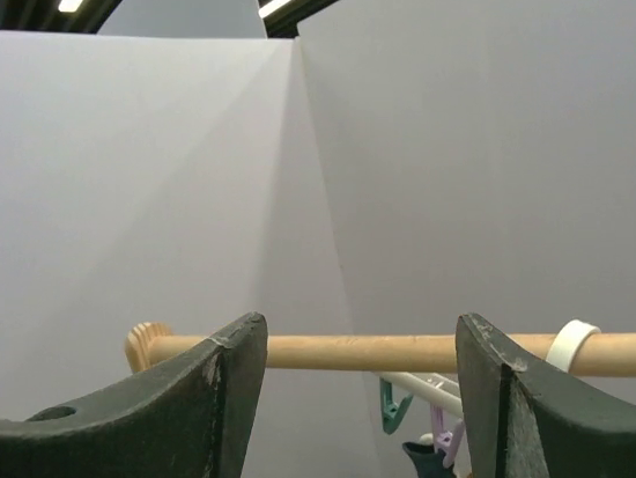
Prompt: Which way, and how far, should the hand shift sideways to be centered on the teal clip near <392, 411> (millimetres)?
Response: 17 mm to the right

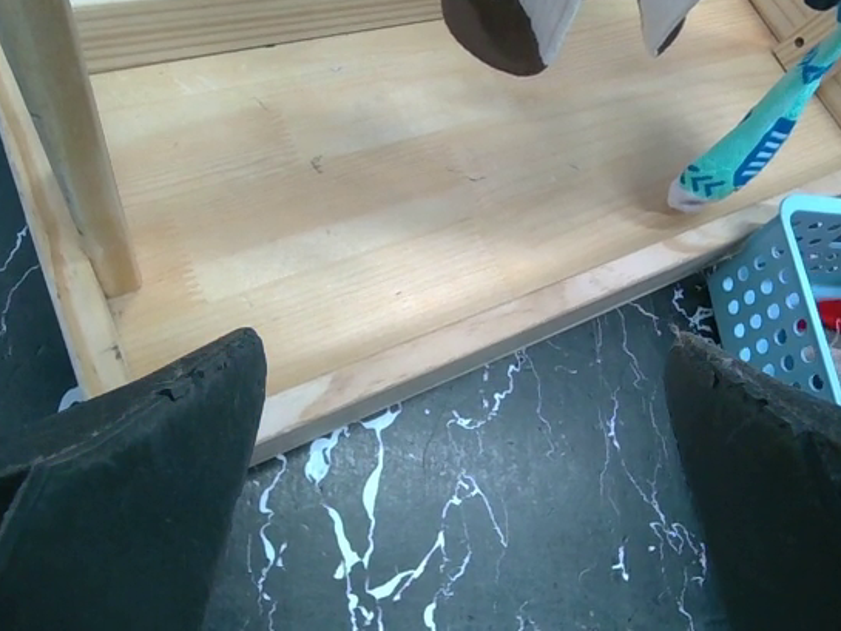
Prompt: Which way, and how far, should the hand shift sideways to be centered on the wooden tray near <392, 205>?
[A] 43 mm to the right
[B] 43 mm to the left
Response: B

